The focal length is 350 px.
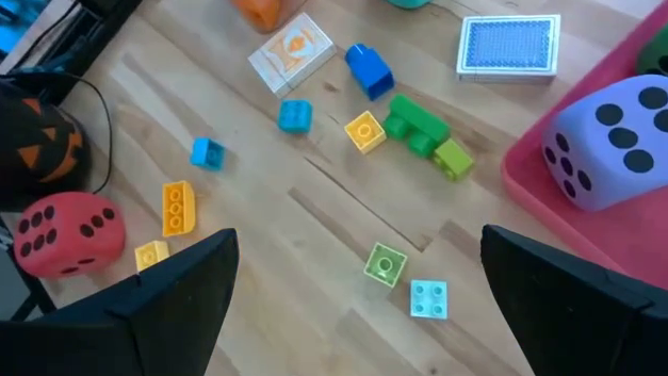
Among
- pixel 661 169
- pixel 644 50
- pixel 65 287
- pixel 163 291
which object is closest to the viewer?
pixel 163 291

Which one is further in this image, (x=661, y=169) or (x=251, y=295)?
(x=251, y=295)

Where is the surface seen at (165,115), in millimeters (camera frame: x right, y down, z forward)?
(-232, -100, 476)

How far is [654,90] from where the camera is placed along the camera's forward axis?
9.51 inches

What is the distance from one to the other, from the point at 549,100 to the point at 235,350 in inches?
16.25

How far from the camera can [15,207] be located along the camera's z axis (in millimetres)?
428

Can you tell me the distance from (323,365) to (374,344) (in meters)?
0.057

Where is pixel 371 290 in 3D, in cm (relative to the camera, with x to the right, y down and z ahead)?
(3.7, 10.2, 34.8)

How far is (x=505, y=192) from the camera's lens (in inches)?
13.00

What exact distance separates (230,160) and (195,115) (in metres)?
0.090

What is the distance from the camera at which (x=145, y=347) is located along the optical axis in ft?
0.202

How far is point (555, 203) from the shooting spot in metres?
0.315

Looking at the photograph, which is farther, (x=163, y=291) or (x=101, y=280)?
(x=101, y=280)

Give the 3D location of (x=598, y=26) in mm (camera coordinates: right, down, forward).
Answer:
(261, -160, 337)

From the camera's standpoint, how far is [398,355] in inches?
12.87

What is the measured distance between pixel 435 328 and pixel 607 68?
29.1cm

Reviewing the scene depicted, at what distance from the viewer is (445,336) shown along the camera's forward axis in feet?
1.047

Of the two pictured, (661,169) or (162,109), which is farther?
(162,109)

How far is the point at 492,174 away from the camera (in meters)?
0.338

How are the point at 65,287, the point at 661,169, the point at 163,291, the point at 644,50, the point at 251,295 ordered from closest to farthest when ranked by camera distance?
the point at 163,291
the point at 661,169
the point at 644,50
the point at 251,295
the point at 65,287

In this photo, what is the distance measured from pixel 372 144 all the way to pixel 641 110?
21.5 centimetres

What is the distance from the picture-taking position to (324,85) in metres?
0.414

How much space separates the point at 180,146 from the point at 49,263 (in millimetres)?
195
